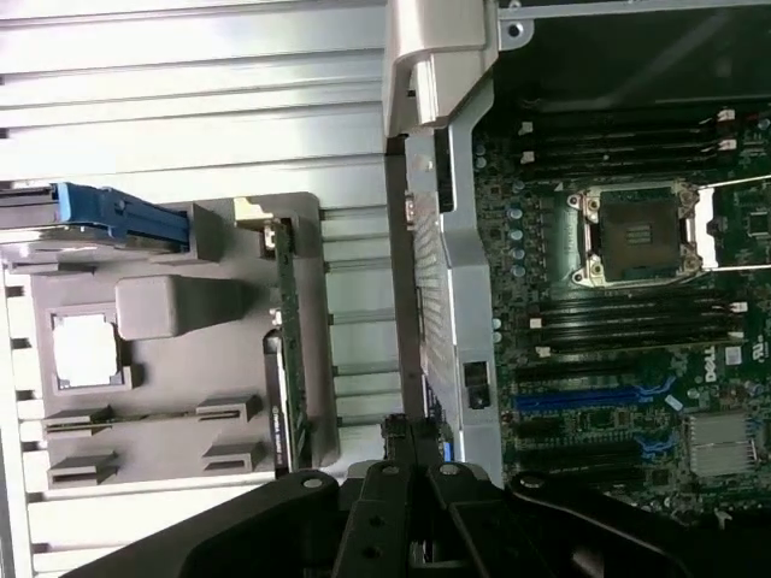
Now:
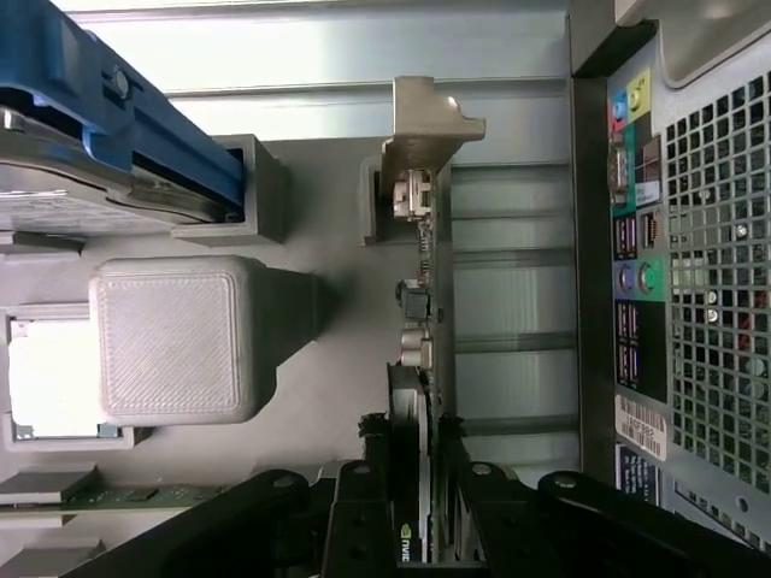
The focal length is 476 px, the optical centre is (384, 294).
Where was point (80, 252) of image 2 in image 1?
[93, 273]
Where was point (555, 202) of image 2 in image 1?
[386, 229]
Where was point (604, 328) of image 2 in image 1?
[411, 304]
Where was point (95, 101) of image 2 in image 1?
[112, 216]
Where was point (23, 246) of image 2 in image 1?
[63, 271]
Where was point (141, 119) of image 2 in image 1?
[130, 215]
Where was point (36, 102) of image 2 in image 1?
[94, 224]
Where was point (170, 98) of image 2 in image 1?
[145, 174]
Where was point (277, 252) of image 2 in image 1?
[213, 267]
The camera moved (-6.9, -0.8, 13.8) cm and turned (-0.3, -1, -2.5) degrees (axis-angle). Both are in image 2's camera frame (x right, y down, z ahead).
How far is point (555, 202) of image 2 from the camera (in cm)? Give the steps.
Same point in image 1: (386, 229)
Lens distortion: small
Corrected for the turn = (386, 229) rotated by (0.3, 1, 2.5) degrees = (397, 227)
Shift in x = 397 − 555 = -158 px
Pixels from centre = 397 − 384 = 13 px
Depth = (focal length × move right − pixels from centre × move ahead) ÷ shift = (476 × (-6.9) − 13 × 13.8) ÷ (-158) = (-3284.4 − 179.4) ÷ (-158) = -3463.8 ÷ (-158) = 21.9 cm
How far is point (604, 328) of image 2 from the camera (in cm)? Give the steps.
Same point in image 1: (411, 304)
Lens distortion: small
Corrected for the turn = (411, 304) rotated by (0.3, 1, 2.5) degrees = (419, 303)
Shift in x = 419 − 604 = -185 px
Pixels from centre = 419 − 384 = 35 px
Depth = (focal length × move right − pixels from centre × move ahead) ÷ shift = (476 × (-6.9) − 35 × 13.8) ÷ (-185) = (-3284.4 − 483) ÷ (-185) = -3767.4 ÷ (-185) = 20.4 cm
